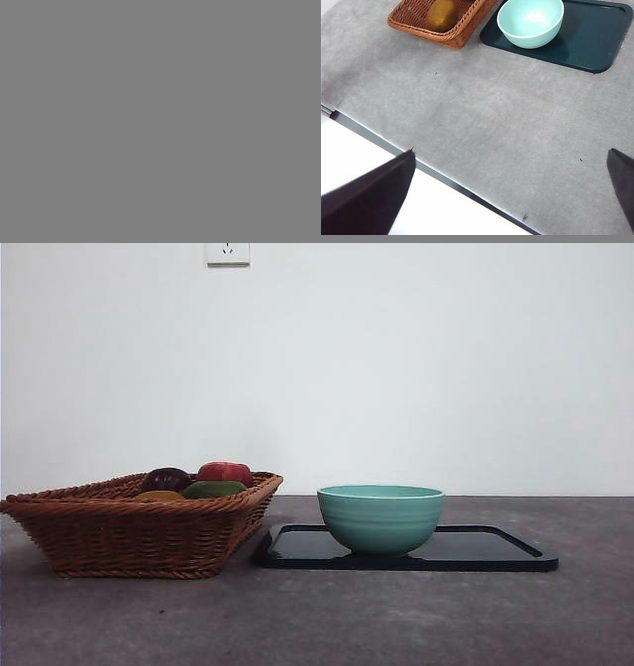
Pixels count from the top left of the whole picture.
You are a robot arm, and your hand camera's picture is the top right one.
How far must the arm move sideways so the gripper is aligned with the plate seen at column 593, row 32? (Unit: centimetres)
15.0 to the right
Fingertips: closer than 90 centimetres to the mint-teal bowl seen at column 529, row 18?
Yes
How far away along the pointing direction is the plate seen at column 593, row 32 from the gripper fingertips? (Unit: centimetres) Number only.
38.2
